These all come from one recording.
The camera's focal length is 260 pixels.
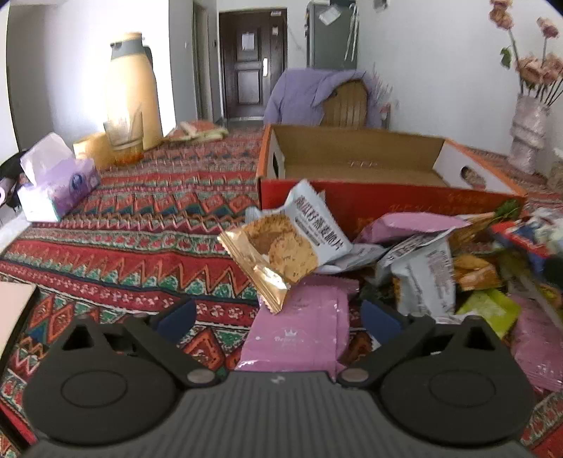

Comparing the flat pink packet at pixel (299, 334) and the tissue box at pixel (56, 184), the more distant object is the tissue box.
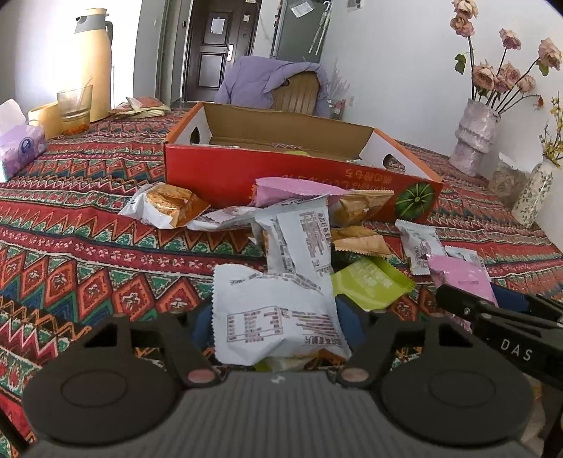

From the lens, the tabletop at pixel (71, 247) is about 19 cm away.
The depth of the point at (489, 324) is 11 cm.
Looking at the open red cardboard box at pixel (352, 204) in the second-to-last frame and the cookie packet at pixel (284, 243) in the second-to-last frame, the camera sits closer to the cookie packet.
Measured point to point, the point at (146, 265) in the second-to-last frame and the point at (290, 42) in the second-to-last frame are 481 cm apart.
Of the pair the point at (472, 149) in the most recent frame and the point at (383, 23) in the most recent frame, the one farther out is the point at (383, 23) in the most recent frame.
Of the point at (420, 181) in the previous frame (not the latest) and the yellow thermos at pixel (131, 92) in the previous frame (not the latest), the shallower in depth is the point at (420, 181) in the previous frame (not the latest).
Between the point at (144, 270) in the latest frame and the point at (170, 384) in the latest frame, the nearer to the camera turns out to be the point at (170, 384) in the latest frame.
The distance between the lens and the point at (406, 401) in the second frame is 5 cm.
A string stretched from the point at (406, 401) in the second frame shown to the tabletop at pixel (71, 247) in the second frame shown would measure 26 cm.
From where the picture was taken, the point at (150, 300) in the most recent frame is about 17 cm away.
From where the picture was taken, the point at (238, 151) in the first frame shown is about 50 cm away.
